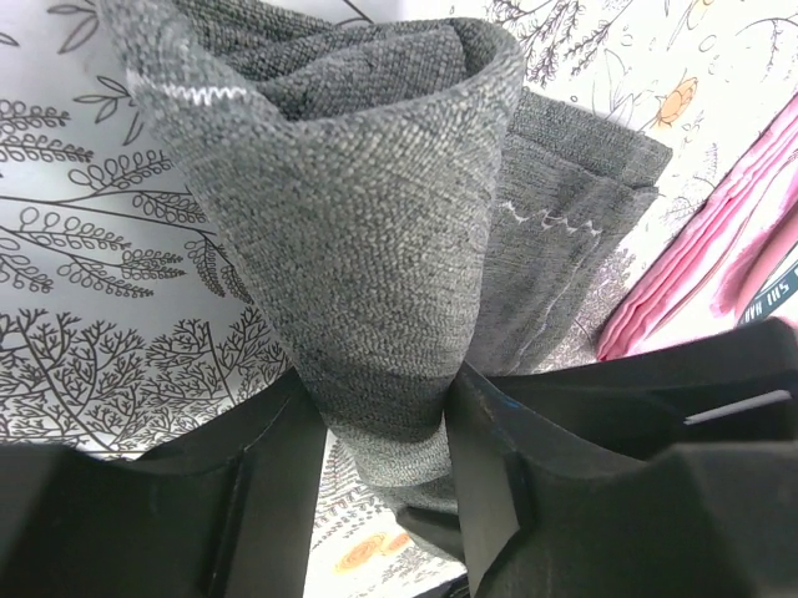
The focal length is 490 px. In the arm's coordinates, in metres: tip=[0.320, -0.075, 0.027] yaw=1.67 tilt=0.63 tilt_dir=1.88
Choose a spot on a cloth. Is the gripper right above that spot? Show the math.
Cloth: pixel (707, 261)
Spot straight below the gripper: (384, 362)
Offset right in the picture ≈ 0.225 m
Offset up in the picture ≈ -0.061 m (as if seen from straight overhead; perspective puts the point's pixel above the landing spot)
Picture right, in the arm's axes = (cos(yaw), sin(yaw)) = (cos(1.67), sin(1.67)) = (-0.099, 0.995)
Picture up, in the arm's axes = (-sin(yaw), cos(yaw)) = (-0.995, -0.099)
Move = offset right · picture right + offset up · picture up = 0.225 · (-0.099, 0.995) + (-0.061) · (-0.995, -0.099) = (0.038, 0.230) m
Goal = tip + move = (0.320, -0.075) + (0.038, 0.230) = (0.358, 0.155) m
Distance to move = √(0.038² + 0.230²) = 0.233 m
Lined up (within 0.02 m)? 0.233 ≥ 0.02, so no
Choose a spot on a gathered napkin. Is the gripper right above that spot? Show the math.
Gathered napkin: pixel (419, 214)
Spot straight below the gripper: (384, 362)
Offset right in the picture ≈ -0.009 m (as if seen from straight overhead; perspective puts the point's pixel right of the landing spot)
Offset up in the picture ≈ 0.069 m
Picture right, in the arm's axes = (cos(yaw), sin(yaw)) = (cos(1.67), sin(1.67)) = (-0.099, 0.995)
Picture up, in the arm's axes = (-sin(yaw), cos(yaw)) = (-0.995, -0.099)
Move = offset right · picture right + offset up · picture up = -0.009 · (-0.099, 0.995) + 0.069 · (-0.995, -0.099) = (-0.068, -0.016) m
Goal = tip + move = (0.320, -0.075) + (-0.068, -0.016) = (0.252, -0.091) m
Distance to move = √((-0.068)² + (-0.016)²) = 0.070 m
Lined up (within 0.02 m)? 0.070 ≥ 0.02, so no
